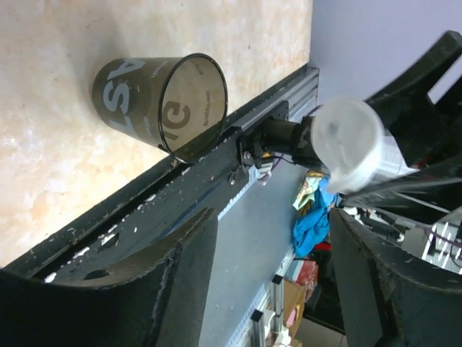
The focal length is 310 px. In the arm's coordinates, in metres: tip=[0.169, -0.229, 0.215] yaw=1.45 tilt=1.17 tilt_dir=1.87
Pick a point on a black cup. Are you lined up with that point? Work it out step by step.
Black cup: pixel (159, 95)
Where the gripper would land if lowered vertically: (19, 144)
Gap right in the picture ≈ 0.051 m
Gap up in the picture ≈ 0.034 m
Picture right, in the arm's axes = (cos(yaw), sin(yaw)) = (cos(1.45), sin(1.45)) = (0.121, 0.993)
Picture up, in the arm's axes = (-sin(yaw), cos(yaw)) = (-0.993, 0.121)
Move = gap right · picture right + gap up · picture up = 0.051 · (0.121, 0.993) + 0.034 · (-0.993, 0.121) = (-0.028, 0.055) m
Goal = tip + move = (0.169, -0.229) + (-0.028, 0.055) = (0.141, -0.174) m
Distance to move = √((-0.028)² + 0.055²) = 0.062 m
Lined up (within 0.02 m)? 0.062 ≥ 0.02, so no
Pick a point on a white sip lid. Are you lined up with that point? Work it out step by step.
White sip lid: pixel (346, 126)
Where the gripper would land if lowered vertically: (19, 144)
Gap right in the picture ≈ 0.089 m
Gap up in the picture ≈ 0.018 m
Picture right, in the arm's axes = (cos(yaw), sin(yaw)) = (cos(1.45), sin(1.45)) = (0.121, 0.993)
Picture up, in the arm's axes = (-sin(yaw), cos(yaw)) = (-0.993, 0.121)
Move = gap right · picture right + gap up · picture up = 0.089 · (0.121, 0.993) + 0.018 · (-0.993, 0.121) = (-0.007, 0.091) m
Goal = tip + move = (0.169, -0.229) + (-0.007, 0.091) = (0.162, -0.138) m
Distance to move = √((-0.007)² + 0.091²) = 0.091 m
Lined up (within 0.02 m)? 0.091 ≥ 0.02, so no
